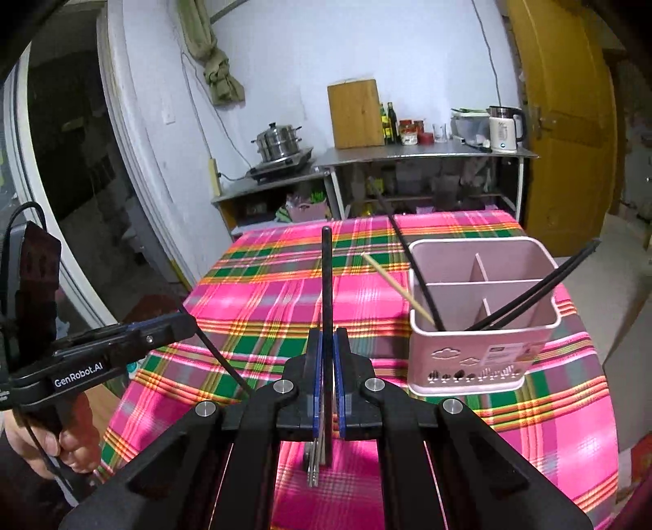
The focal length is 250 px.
Point column 282, row 161 farther than the pink utensil holder seen at column 481, row 350 by in m?
Approx. 1.07 meters

If you stretched a string from the pink utensil holder seen at column 481, row 350 straight to point column 282, row 161, how long would it be in m?
Approx. 1.32 meters

I need to know: is point column 302, row 85 over 2 meters from the camera? Return a boolean.
False

